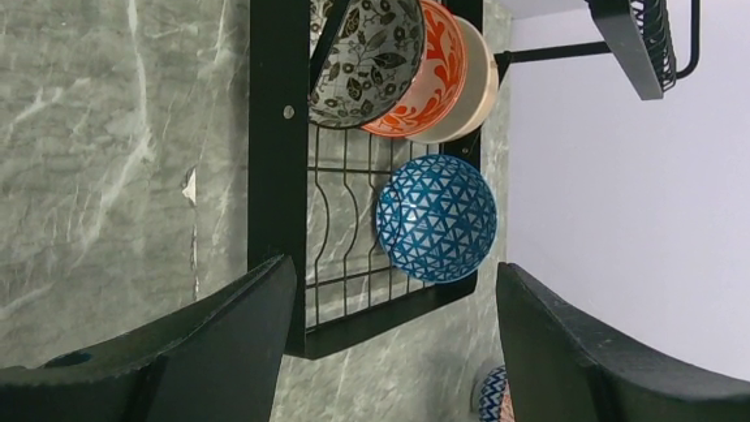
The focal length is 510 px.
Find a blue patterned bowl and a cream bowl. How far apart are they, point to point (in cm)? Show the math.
Blue patterned bowl: pixel (436, 218), depth ≈ 48.1 cm
Cream bowl: pixel (481, 87), depth ≈ 42.9 cm
Difference across the image ≈ 11.6 cm
Depth difference = 48.1 - 42.9 = 5.2 cm
Straight-line distance = sqrt(difference across the image^2 + depth difference^2) = sqrt(11.6^2 + 5.2^2) = 12.7 cm
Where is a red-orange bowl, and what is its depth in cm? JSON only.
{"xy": [436, 72], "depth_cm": 43.7}
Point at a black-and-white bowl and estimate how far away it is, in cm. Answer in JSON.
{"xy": [369, 44], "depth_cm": 38.9}
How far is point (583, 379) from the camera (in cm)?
7.5
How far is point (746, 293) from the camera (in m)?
0.711
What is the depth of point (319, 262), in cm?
43.3
